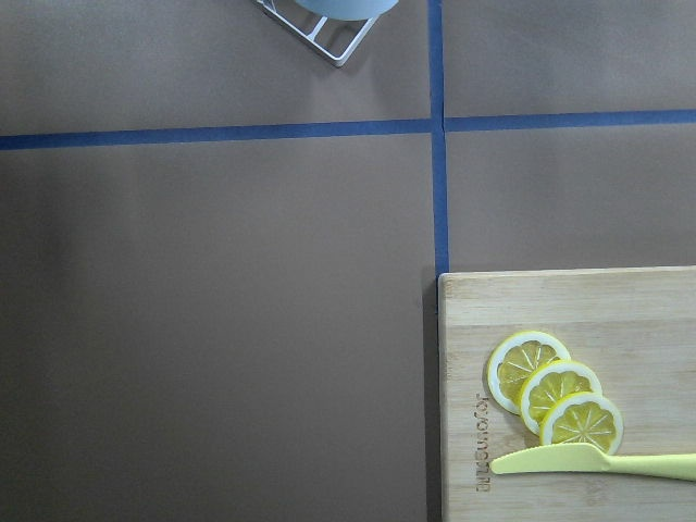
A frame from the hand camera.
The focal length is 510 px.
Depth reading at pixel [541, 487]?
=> Somewhere near 35.6 centimeters.
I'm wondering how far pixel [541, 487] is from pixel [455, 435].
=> It comes to 7.1 centimeters.
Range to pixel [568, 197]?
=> Looks like 36.2 centimeters.
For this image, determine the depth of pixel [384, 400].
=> Somewhere near 36.8 centimeters.
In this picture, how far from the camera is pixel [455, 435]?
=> That's 35.6 centimeters.
